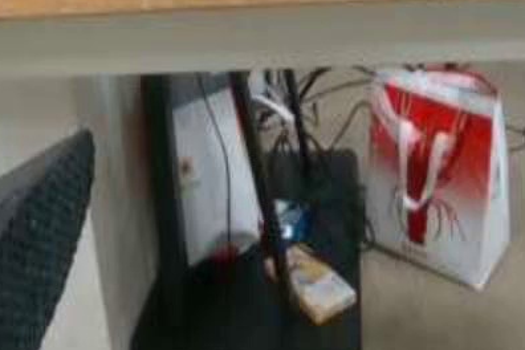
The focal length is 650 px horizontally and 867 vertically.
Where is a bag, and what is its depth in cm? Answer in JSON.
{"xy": [439, 186], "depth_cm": 139.0}
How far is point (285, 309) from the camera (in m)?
1.24
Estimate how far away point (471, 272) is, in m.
1.39
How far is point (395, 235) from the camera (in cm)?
149.8
